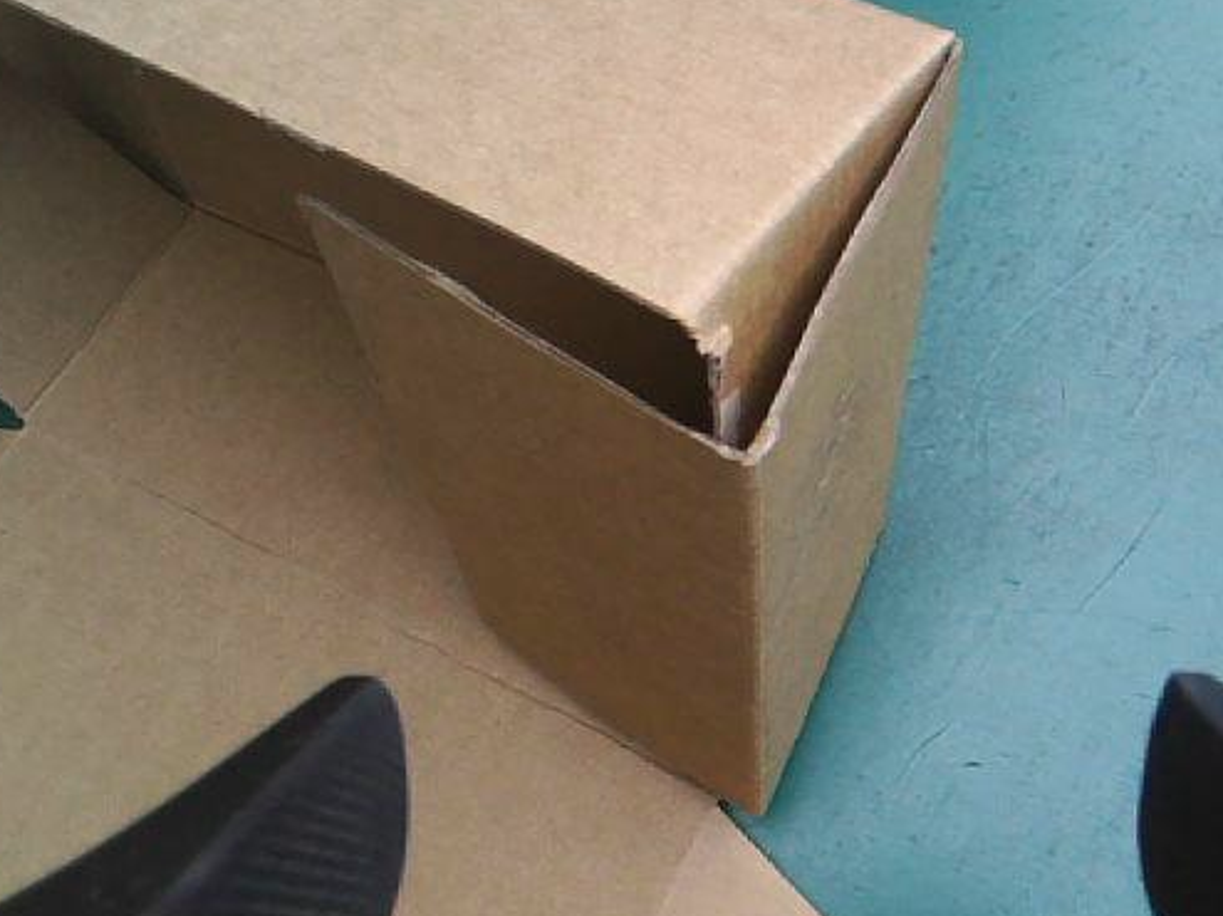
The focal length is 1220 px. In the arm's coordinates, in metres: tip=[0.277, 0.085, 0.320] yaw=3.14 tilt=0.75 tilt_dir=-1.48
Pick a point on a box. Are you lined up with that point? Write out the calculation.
Box: at (615, 169)
Spot straight below the gripper: (818, 876)
Error right in the image ≈ -0.027 m
Error up in the image ≈ 0.095 m
Image right, in the arm's axes = (cos(yaw), sin(yaw)) = (cos(3.14), sin(3.14)) = (-1.000, 0.002)
Image up, in the arm's axes = (-sin(yaw), cos(yaw)) = (-0.002, -1.000)
Move = error right · image right + error up · image up = -0.027 · (-1.000, 0.002) + 0.095 · (-0.002, -1.000) = (0.027, -0.095) m
New position = tip + move = (0.277, 0.085) + (0.027, -0.095) = (0.304, -0.010) m
Distance to move = √(0.027² + (-0.095)²) = 0.099 m
Lined up (within 0.02 m)? 0.099 ≥ 0.02, so no
